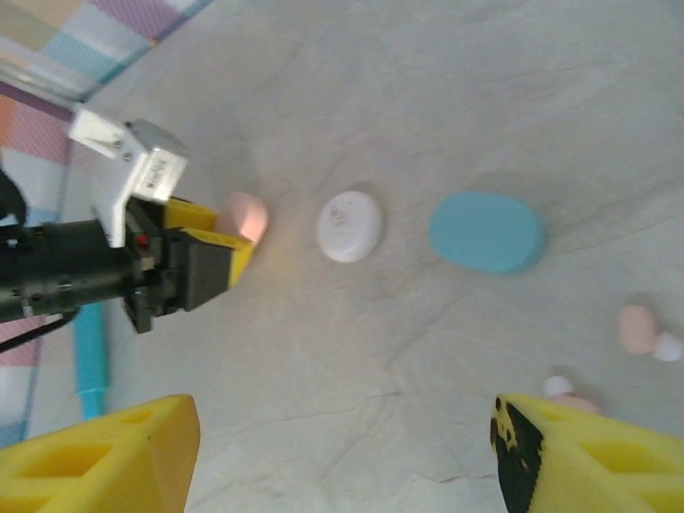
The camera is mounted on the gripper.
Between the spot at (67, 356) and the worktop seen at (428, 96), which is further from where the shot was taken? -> the spot at (67, 356)
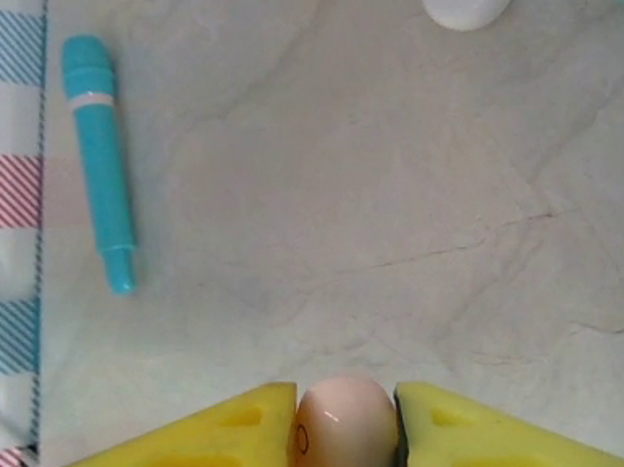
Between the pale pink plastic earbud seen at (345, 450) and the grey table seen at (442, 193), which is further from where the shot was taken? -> the grey table
